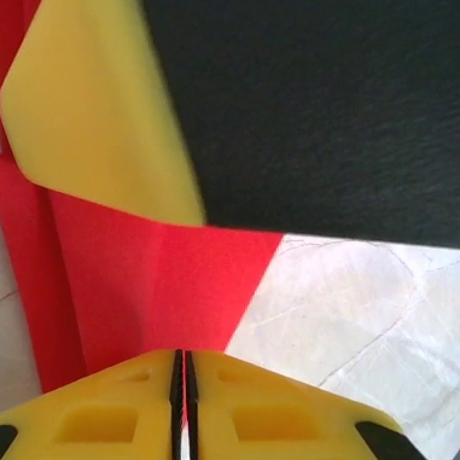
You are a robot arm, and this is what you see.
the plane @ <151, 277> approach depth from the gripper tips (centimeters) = 1.7
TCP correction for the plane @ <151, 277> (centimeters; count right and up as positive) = (-0.7, 1.1)
